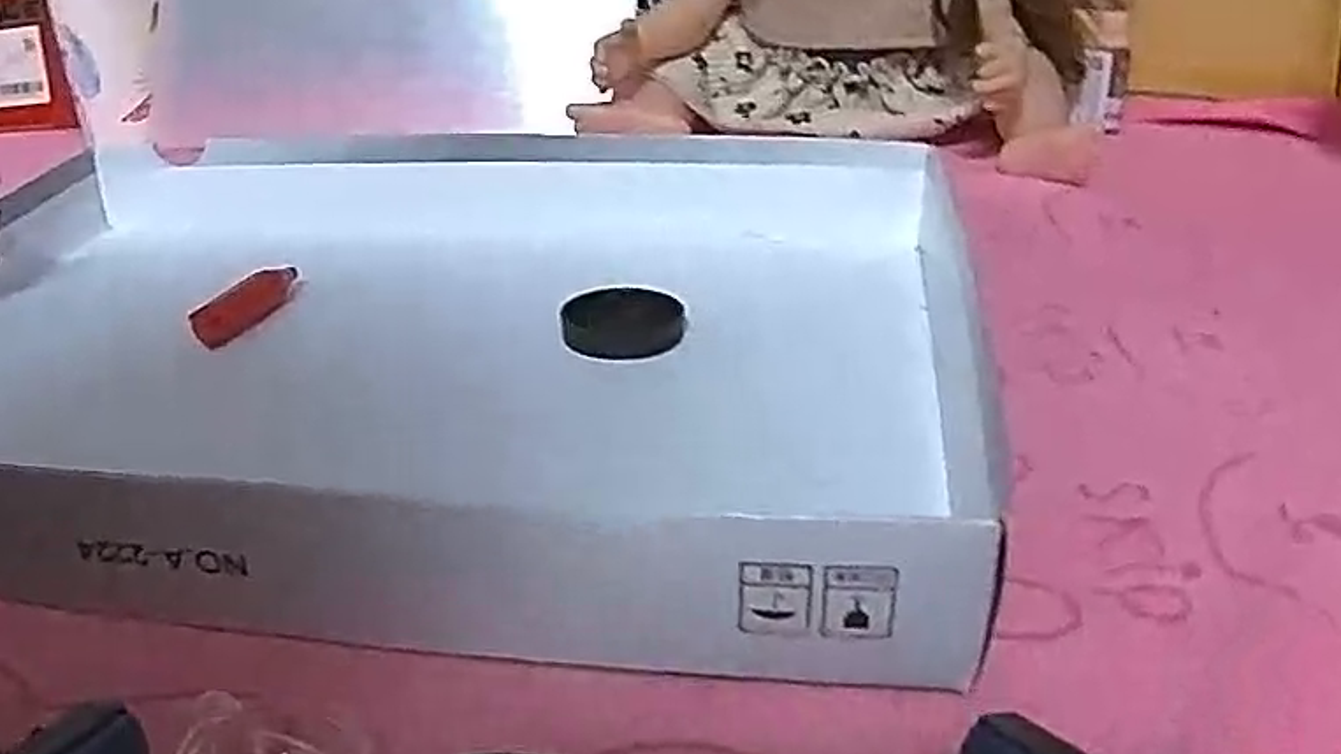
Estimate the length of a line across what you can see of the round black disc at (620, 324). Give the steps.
Real size ~ 3.3 cm
Edges: (561, 324), (686, 324)
Size in pixels = 686 - 561 = 125 px
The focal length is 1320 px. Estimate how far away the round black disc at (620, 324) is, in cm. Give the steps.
Distance from the camera = focal length * real size / size in pixels = 1320 * 3.3 / 125 = 34.8 cm
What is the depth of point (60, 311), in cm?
39.4
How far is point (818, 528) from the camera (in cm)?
20.9
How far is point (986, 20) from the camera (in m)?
0.49
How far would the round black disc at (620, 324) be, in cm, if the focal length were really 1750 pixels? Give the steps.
Distance from the camera = focal length * real size / size in pixels = 1750 * 3.3 / 125 = 46.2 cm
